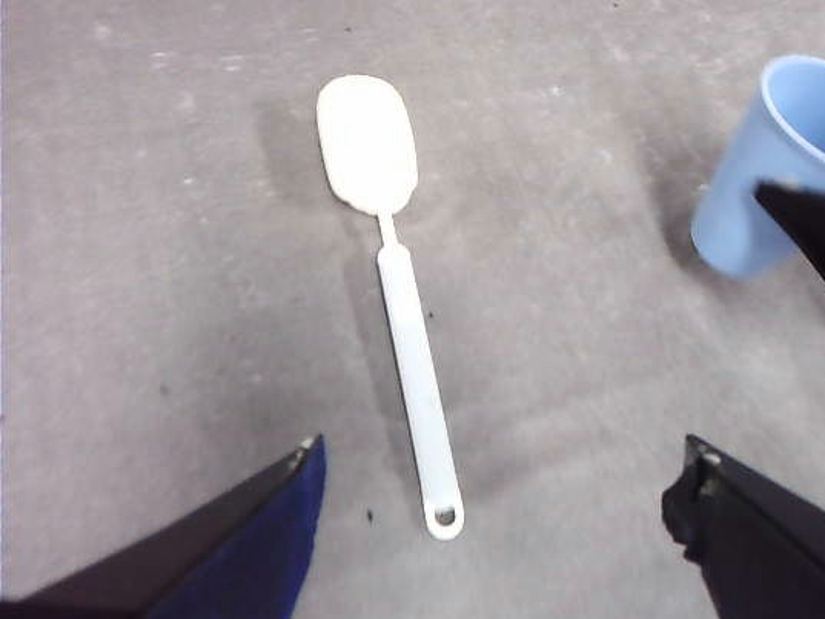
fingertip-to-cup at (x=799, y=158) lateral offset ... right 15 centimeters
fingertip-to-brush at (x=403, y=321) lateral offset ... left 6 centimeters
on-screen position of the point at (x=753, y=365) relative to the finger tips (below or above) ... above
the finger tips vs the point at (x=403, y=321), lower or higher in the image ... lower
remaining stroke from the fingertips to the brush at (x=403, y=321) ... 25 centimeters
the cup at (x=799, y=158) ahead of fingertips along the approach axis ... 24 centimeters
